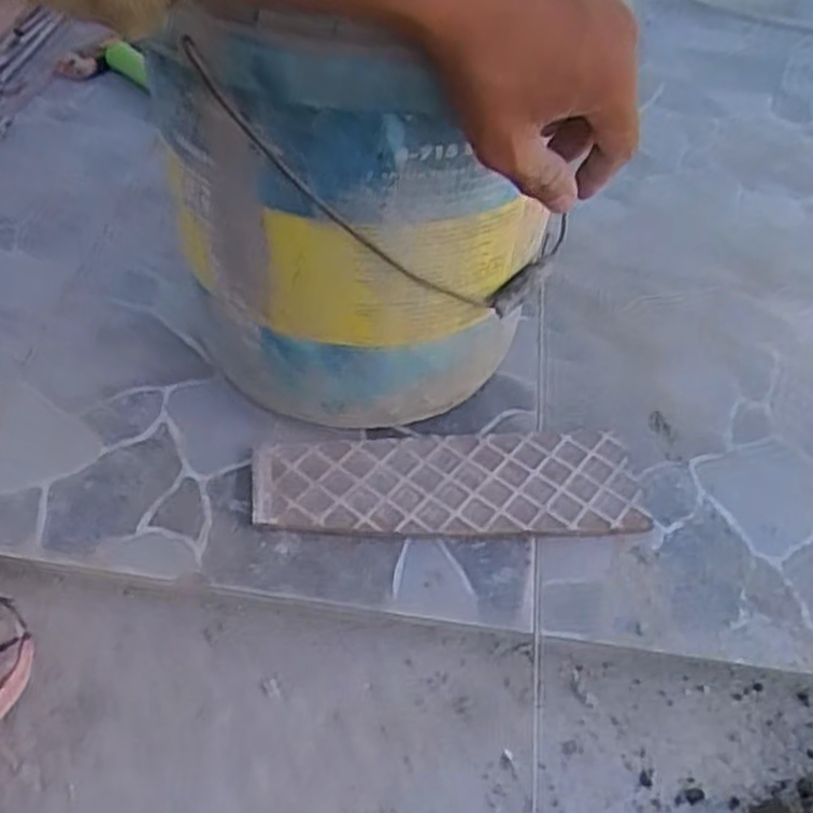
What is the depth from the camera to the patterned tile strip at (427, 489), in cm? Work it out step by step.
Opposite edges: (252, 484), (640, 484)
Real size across the line of sight: about 27.9 cm
Size in pixels = 640 - 252 = 388 px
Focal length: about 860 px
Distance = focal length * real size / size in pixels = 860 * 27.9 / 388 = 61.8 cm
